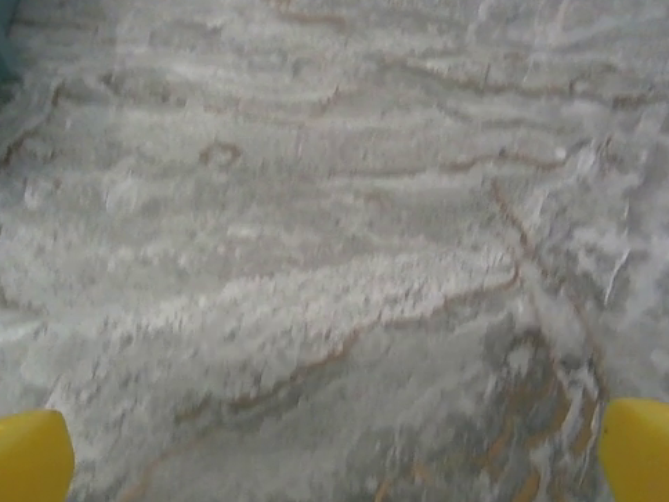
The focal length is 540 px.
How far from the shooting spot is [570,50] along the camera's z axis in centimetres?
23.2

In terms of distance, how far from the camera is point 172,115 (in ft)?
0.668

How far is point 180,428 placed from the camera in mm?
139

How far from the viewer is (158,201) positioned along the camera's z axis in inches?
7.09

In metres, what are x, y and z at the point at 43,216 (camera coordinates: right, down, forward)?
(-0.096, -0.011, 0.176)

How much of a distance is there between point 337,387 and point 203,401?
0.117 ft

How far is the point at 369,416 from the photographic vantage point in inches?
5.60

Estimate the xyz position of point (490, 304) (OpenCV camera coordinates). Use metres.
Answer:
(0.046, 0.016, 0.161)

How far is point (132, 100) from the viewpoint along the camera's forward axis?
208 millimetres

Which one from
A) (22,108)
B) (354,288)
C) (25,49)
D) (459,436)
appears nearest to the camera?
(459,436)

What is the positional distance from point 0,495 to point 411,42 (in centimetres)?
21.7

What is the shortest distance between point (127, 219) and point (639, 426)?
0.497 feet

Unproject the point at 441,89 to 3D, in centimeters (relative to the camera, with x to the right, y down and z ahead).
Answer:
(4.3, -6.5, 21.6)

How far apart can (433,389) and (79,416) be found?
93mm

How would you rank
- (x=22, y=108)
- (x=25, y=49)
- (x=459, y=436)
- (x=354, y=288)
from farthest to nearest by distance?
1. (x=25, y=49)
2. (x=22, y=108)
3. (x=354, y=288)
4. (x=459, y=436)

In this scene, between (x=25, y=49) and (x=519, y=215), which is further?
(x=25, y=49)

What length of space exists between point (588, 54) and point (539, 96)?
0.039m

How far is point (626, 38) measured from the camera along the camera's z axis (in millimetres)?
238

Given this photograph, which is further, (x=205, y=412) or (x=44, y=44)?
(x=44, y=44)

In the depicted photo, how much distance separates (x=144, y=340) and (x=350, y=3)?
0.182 m

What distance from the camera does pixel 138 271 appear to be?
16.5 centimetres

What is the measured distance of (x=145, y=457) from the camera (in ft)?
0.443

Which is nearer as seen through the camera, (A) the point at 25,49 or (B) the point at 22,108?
(B) the point at 22,108
